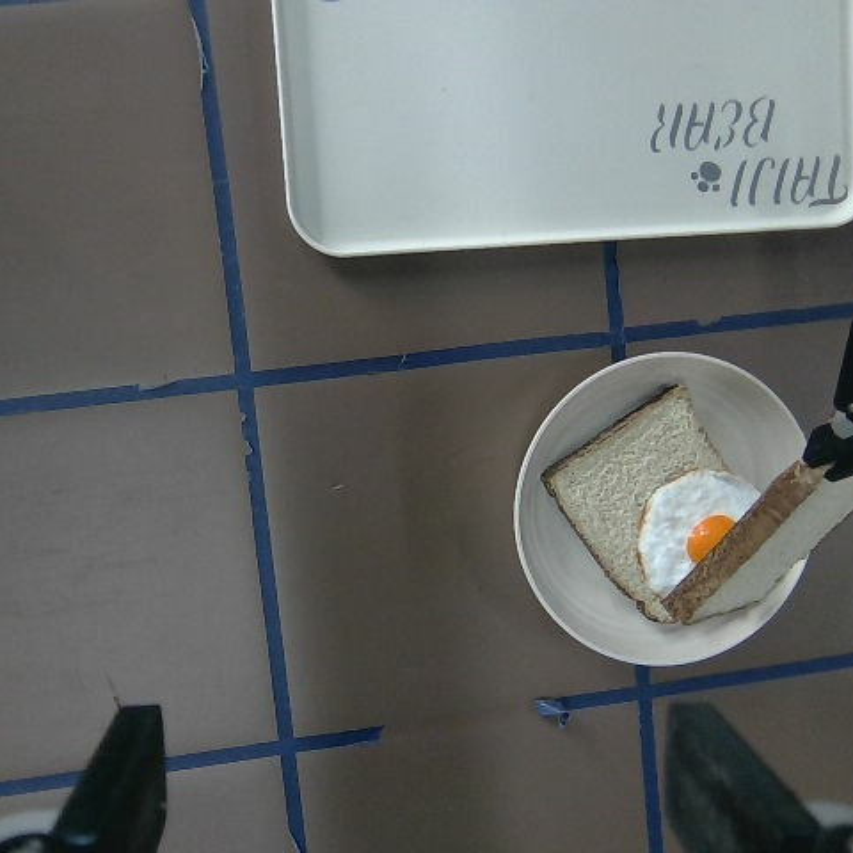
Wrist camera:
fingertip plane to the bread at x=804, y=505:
26.0 cm
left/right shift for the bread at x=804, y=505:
21.9 cm to the right
